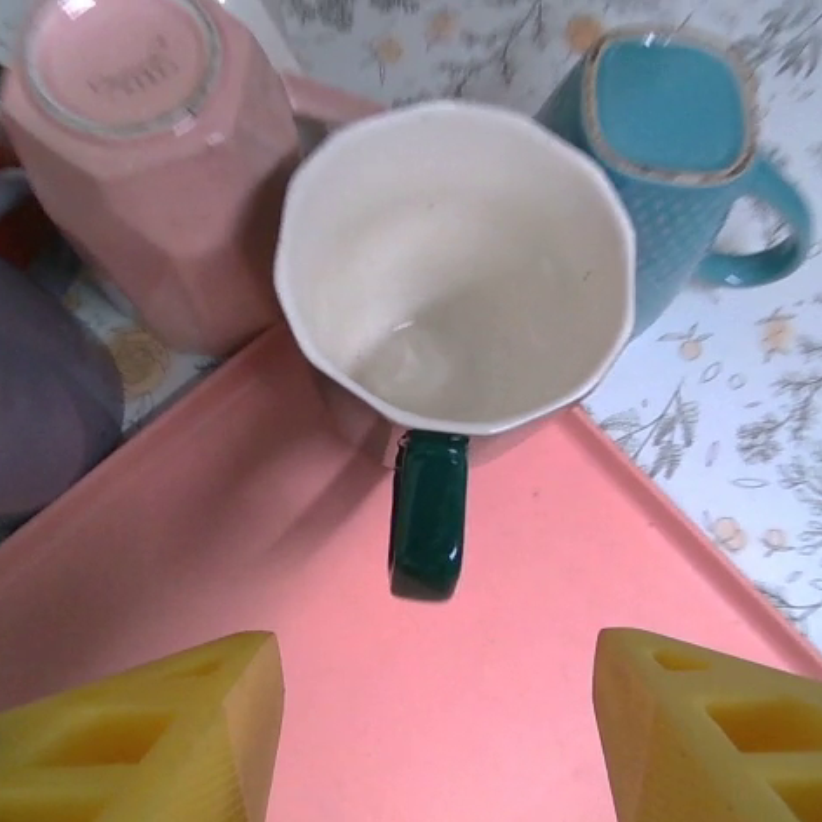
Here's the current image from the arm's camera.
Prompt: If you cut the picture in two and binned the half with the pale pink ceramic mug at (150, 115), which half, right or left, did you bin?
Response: left

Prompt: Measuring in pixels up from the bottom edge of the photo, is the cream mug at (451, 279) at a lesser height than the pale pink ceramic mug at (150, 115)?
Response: yes

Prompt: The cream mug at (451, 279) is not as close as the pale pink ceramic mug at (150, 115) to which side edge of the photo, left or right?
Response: left

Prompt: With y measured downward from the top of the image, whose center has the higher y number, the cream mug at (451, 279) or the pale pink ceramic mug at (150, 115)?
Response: the cream mug

